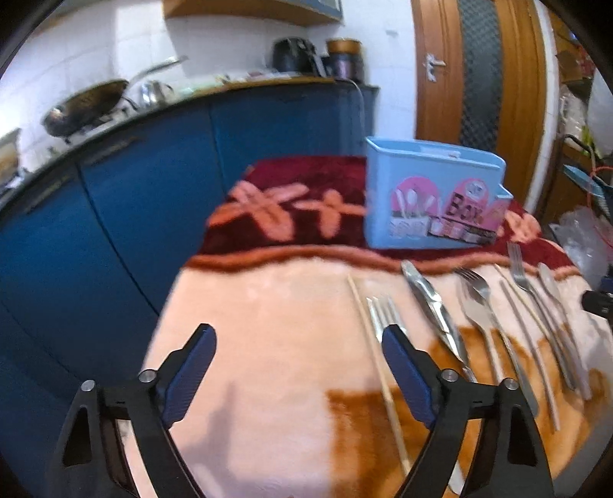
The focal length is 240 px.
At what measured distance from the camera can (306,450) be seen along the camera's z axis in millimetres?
112

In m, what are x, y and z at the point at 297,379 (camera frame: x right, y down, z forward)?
(-0.003, 0.081, 0.150)

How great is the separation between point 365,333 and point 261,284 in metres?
0.104

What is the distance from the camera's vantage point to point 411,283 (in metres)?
0.199

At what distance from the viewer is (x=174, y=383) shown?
66mm

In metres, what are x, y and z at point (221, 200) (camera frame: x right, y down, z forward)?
(-0.253, -0.194, 0.705)

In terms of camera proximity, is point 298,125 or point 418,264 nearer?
point 418,264

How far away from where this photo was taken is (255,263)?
0.239 metres

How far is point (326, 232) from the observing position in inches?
10.84

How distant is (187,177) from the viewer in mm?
574

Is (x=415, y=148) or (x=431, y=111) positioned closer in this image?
(x=415, y=148)

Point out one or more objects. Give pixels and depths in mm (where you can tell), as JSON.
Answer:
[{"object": "chopstick", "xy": [377, 360], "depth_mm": 154}, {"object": "light blue utensil box", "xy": [433, 195], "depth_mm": 201}, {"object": "wok", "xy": [84, 107]}, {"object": "fork", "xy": [383, 310], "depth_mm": 185}, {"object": "knife", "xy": [435, 307], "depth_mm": 176}]

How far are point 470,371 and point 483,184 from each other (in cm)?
18.5

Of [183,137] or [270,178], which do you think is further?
[183,137]

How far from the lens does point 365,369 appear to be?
0.492 feet

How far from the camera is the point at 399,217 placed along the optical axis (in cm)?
22.3

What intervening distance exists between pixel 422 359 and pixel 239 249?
0.225 meters

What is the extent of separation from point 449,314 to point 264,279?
0.173m
